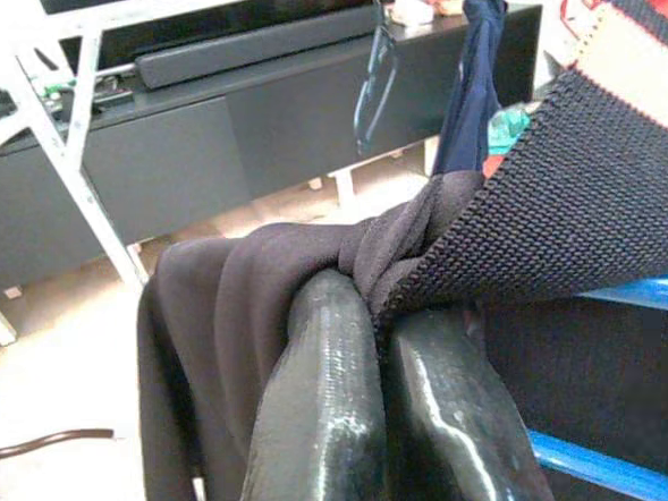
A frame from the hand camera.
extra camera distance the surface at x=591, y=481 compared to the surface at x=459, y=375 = 4.0 cm
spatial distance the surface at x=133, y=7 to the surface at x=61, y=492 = 90.1 cm
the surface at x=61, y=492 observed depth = 90.6 cm
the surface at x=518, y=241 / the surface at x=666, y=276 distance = 2.5 cm
